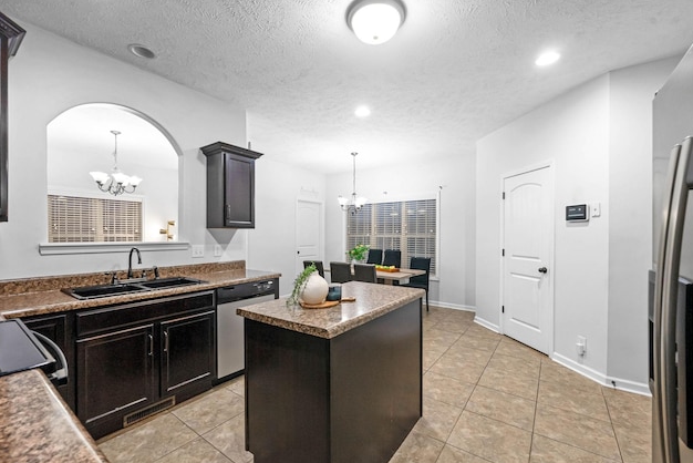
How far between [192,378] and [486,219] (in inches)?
154

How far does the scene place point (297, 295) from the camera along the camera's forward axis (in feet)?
5.67

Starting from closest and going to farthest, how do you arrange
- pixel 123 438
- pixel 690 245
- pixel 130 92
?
pixel 690 245
pixel 123 438
pixel 130 92

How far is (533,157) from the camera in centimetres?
351

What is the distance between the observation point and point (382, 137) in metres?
4.52

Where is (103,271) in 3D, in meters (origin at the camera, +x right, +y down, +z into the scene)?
(-1.90, 0.31, 2.41)

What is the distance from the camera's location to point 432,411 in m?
2.31

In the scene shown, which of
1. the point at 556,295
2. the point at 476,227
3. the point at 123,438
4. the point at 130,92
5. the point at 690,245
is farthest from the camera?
the point at 476,227

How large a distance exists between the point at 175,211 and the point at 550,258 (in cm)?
657

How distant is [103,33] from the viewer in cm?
219

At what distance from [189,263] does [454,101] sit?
3155mm

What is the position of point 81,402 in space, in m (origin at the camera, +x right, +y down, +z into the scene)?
(-1.58, 1.02, 1.84)

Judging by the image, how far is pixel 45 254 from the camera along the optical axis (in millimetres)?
2141

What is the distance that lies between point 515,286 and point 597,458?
6.97 feet

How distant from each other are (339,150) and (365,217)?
6.11ft

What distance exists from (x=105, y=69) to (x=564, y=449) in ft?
13.8

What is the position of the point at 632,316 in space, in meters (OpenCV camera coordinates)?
(2.40, 0.71, 2.60)

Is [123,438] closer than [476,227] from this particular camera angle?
Yes

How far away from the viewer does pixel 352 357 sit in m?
1.51

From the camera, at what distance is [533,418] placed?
7.29 ft

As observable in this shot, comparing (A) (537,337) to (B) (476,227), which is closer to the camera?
(A) (537,337)

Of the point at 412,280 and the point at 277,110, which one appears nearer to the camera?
the point at 277,110

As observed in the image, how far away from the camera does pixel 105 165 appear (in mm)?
5504
